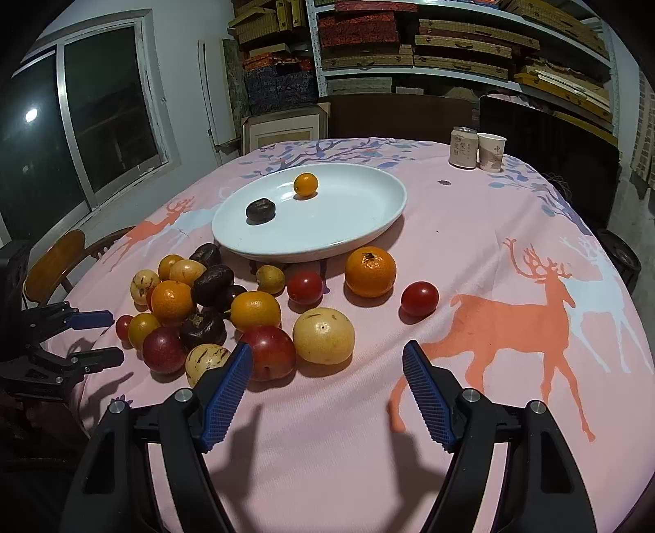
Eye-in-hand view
Operator: Does a 6 centimetres opening suffice to grasp the orange at (x=369, y=265) across its width?
Robot: yes
Operator: Of the orange at (x=369, y=265) and the paper cup, which lies nearer to the camera? Answer in a sentence.
Robot: Looking at the orange at (x=369, y=265) and the paper cup, what sits nearer the lens is the orange.
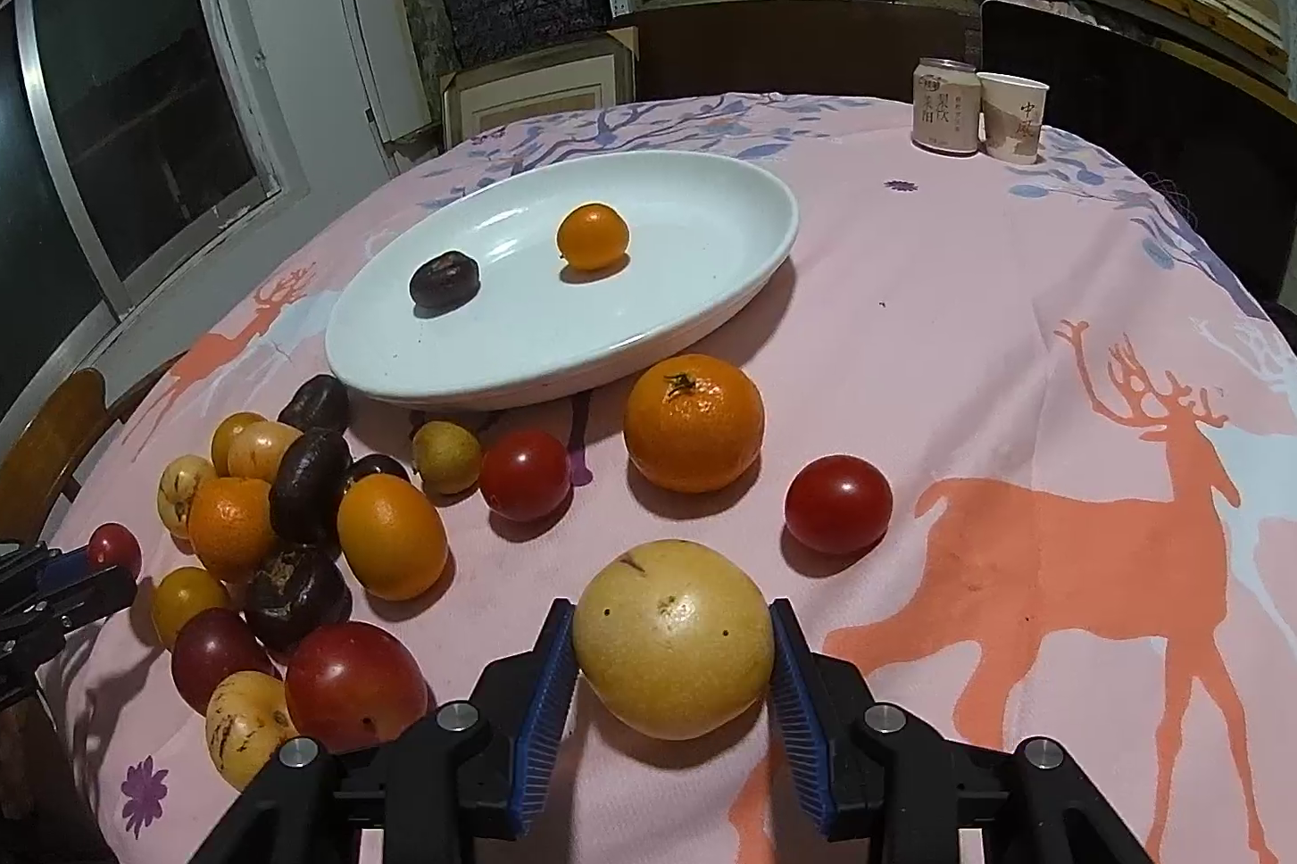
Operator: Of the paper cup and the red tomato at (x=841, y=497), which lies nearer to the camera? Answer in a sentence.
Robot: Looking at the paper cup and the red tomato at (x=841, y=497), what sits nearer the lens is the red tomato.
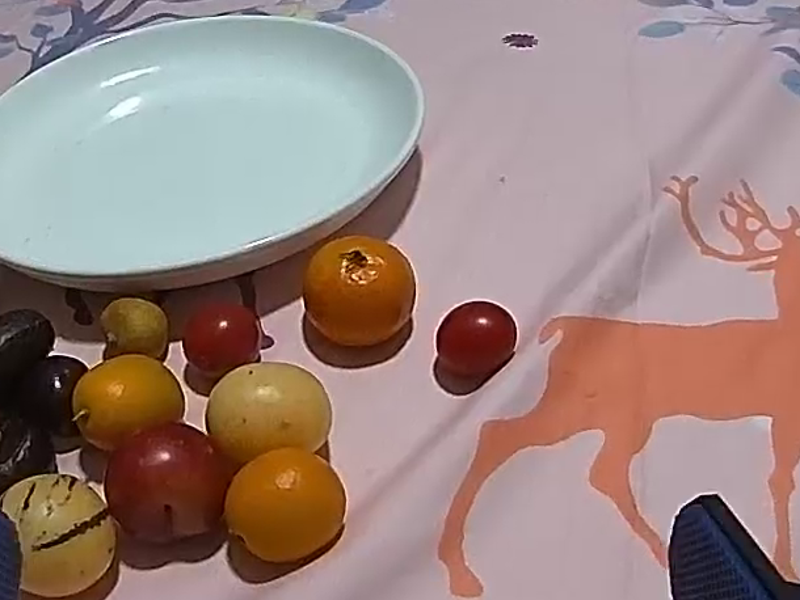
Operator: Of the orange at (x=282, y=507) and the small red tomato at (x=479, y=336), which lies nearer to the camera? Answer in a sentence.
Robot: Looking at the orange at (x=282, y=507) and the small red tomato at (x=479, y=336), what sits nearer the lens is the orange.
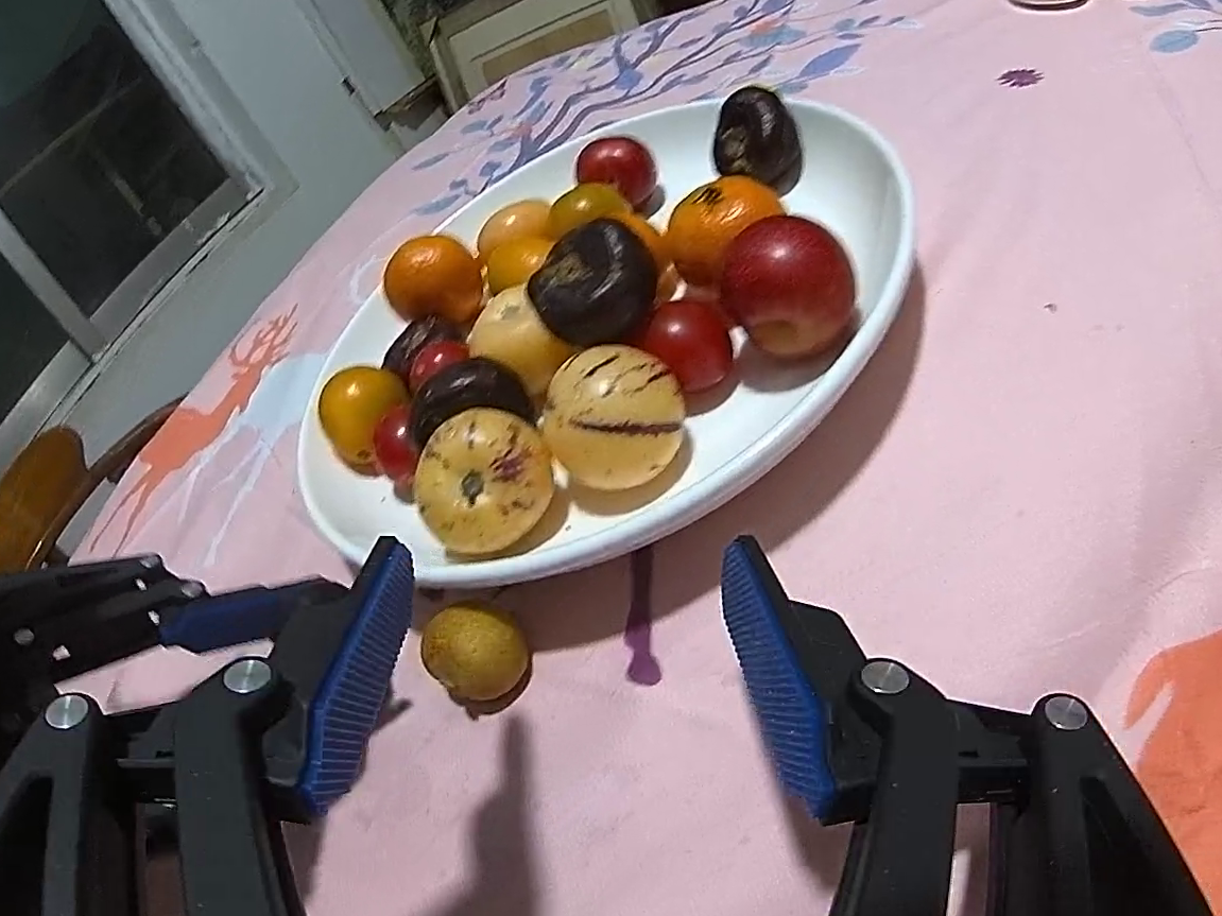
Operator: Of the plate and the small yellow fruit at (x=474, y=650), which lies nearer to the camera? Answer in a sentence.
Robot: Looking at the plate and the small yellow fruit at (x=474, y=650), what sits nearer the lens is the small yellow fruit.
